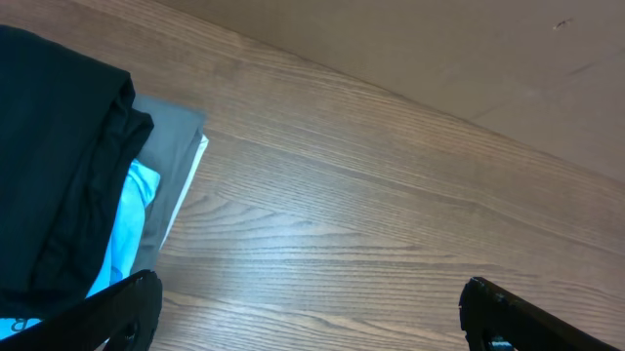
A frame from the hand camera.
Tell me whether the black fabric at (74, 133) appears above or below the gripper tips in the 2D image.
above

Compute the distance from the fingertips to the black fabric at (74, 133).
23.5 centimetres

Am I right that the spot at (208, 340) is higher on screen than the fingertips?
no

